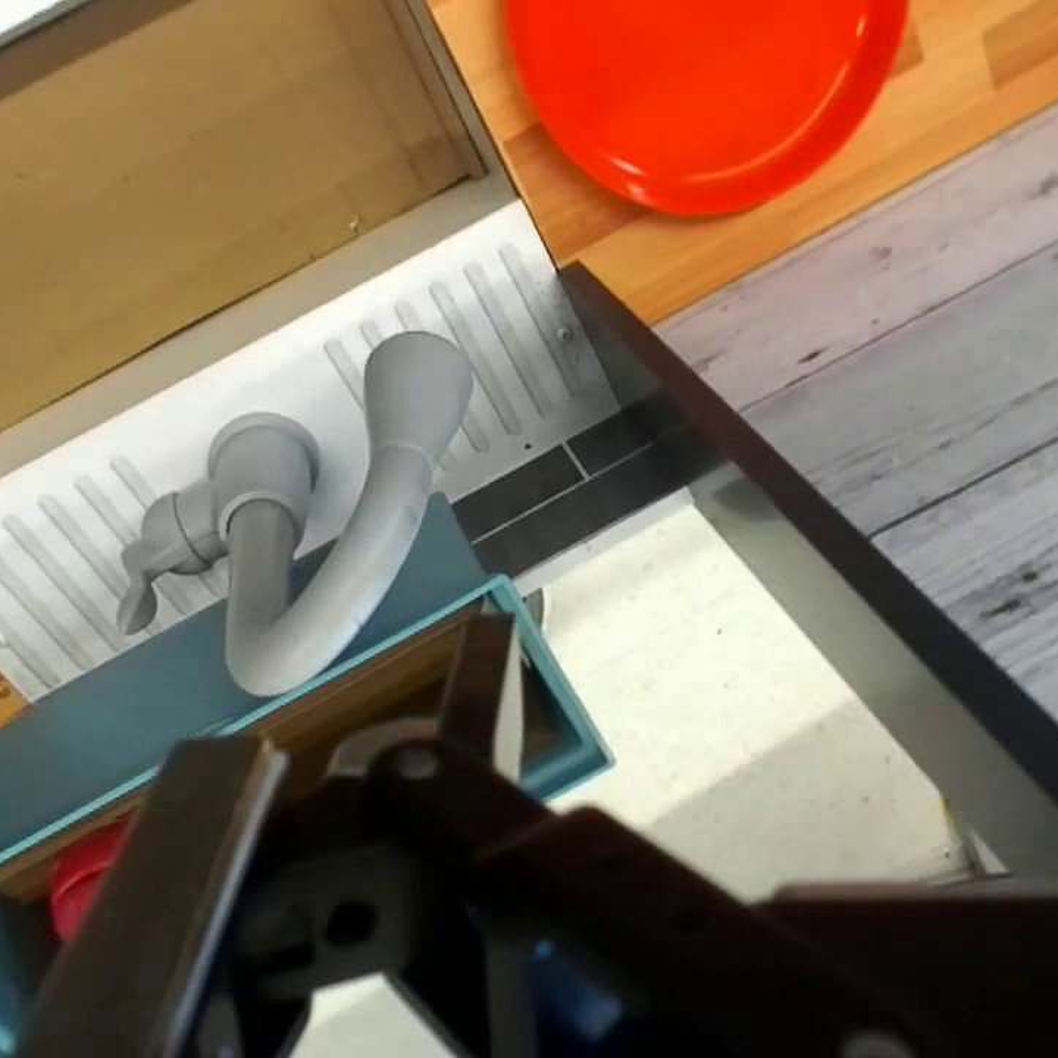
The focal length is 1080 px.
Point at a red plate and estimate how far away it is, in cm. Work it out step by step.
Position in the image: (701, 97)
Opposite edges: (535, 108), (869, 108)
Apparent size = 869 - 535 = 334 px
Actual size: about 14.7 cm
Depth = focal length * actual size / apparent size = 1080 * 14.7 / 334 = 47.5 cm
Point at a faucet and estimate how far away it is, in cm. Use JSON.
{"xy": [231, 516], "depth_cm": 41.6}
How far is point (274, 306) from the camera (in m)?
0.521
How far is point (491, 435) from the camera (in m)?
0.509
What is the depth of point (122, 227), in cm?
53.0
